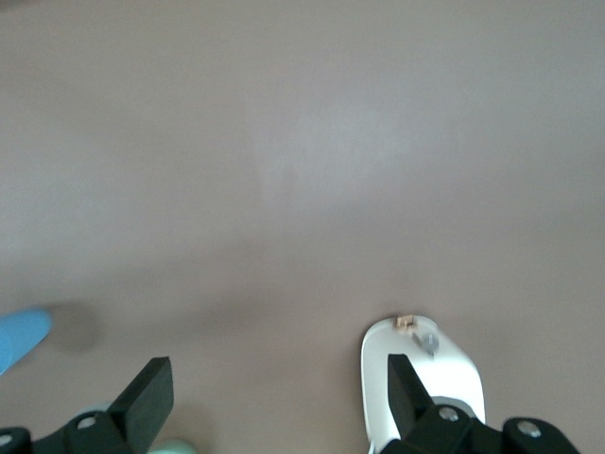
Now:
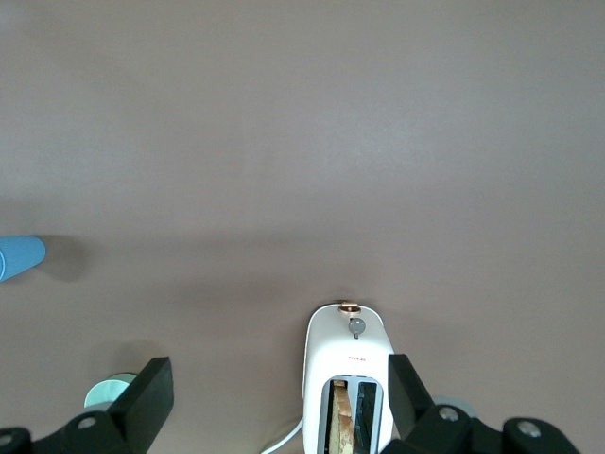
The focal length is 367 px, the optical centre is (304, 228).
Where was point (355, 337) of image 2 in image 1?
[431, 354]
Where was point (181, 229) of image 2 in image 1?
[204, 270]
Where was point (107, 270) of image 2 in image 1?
[125, 331]
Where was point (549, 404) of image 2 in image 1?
out of view
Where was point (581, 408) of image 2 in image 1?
out of view
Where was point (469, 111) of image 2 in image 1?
[490, 93]
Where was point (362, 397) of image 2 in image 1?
hidden
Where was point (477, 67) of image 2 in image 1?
[491, 47]
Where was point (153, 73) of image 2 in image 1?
[146, 103]
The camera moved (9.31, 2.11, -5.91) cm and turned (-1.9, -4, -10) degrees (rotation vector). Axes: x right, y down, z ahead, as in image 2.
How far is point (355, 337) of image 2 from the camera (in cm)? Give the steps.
Match in image 1: (431, 354)
Lens distortion: small
With the camera's turn undone = (431, 354) rotated by (1.9, 4, 10) degrees = (435, 366)
Disparity in x = 435 - 355 = 80 px
Pixels from centre = 435 - 304 = 131 px
Depth = (focal length * move right - pixels from centre * move ahead) / disparity = (367 * 9.31 - 131 * (-5.91)) / 80 = (3416.77 - (-774.21)) / 80 = 4190.98 / 80 = 52.4 cm
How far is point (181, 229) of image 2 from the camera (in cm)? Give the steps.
Match in image 1: (204, 270)
Lens distortion: small
With the camera's turn undone = (204, 270) rotated by (1.9, 4, 10) degrees = (227, 242)
Disparity in x = 227 - 181 = 46 px
Pixels from centre = 227 - 304 = -77 px
Depth = (focal length * move right - pixels from centre * move ahead) / disparity = (367 * 9.31 - (-77) * (-5.91)) / 46 = (3416.77 - 455.07) / 46 = 2961.7 / 46 = 64.4 cm
